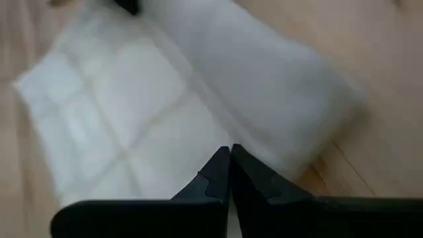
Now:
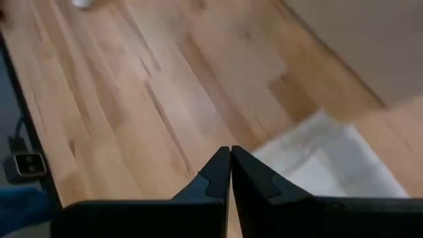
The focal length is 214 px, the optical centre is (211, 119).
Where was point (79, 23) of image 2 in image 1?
[45, 28]
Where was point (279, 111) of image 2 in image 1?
out of view
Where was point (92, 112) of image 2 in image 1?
[37, 189]
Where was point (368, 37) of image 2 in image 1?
out of view
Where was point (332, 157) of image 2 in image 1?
out of view
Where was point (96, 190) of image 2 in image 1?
out of view
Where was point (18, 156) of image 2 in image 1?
out of view
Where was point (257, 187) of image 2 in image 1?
on the gripper
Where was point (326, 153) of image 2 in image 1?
out of view
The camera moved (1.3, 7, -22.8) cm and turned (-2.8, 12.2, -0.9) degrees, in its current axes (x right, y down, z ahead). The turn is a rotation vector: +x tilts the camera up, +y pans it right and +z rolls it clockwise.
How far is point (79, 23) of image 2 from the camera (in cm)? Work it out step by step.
Match in image 1: (45, 28)
Lens distortion: small
With the camera's turn undone = (45, 28) rotated by (2.8, -12.2, 0.9) degrees = (-48, -11)
Disparity in x = -48 - 79 = -127 px
Pixels from centre = -48 - 211 = -259 px
Depth = (focal length · move right - pixels from centre · move ahead) / disparity = (214 · 1.3 - (-259) · (-22.8)) / (-127) = (278.2 - 5905.2) / (-127) = -5627 / (-127) = 44.3 cm
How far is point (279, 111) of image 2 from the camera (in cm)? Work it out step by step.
Match in image 1: out of view, so can't triangulate
Depth ≈ 33.1 cm
